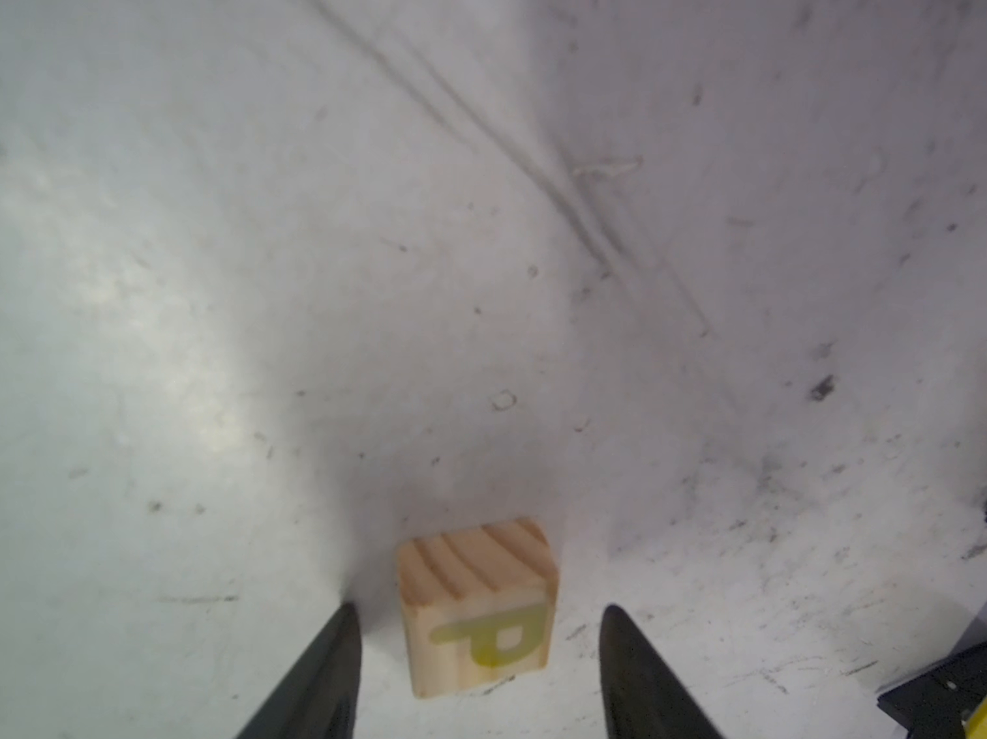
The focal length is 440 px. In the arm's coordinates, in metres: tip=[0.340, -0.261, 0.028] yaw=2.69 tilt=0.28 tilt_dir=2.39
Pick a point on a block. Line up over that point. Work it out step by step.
Block: pixel (479, 579)
Where the gripper would land: (485, 631)
Offset right in the picture ~ -0.002 m
Offset up in the picture ~ 0.022 m
Picture right, in the arm's axes = (cos(yaw), sin(yaw)) = (cos(2.69), sin(2.69)) = (-0.900, 0.436)
Picture up, in the arm's axes = (-sin(yaw), cos(yaw)) = (-0.436, -0.900)
Move = offset right * picture right + offset up * picture up = -0.002 * (-0.900, 0.436) + 0.022 * (-0.436, -0.900) = (-0.008, -0.021) m
Target = tip + move = (0.340, -0.261) + (-0.008, -0.021) = (0.332, -0.282) m
Distance to move = sqrt((-0.008)**2 + (-0.021)**2) = 0.022 m
Already lined up (within 0.02 m)? 0.022 >= 0.02, so no
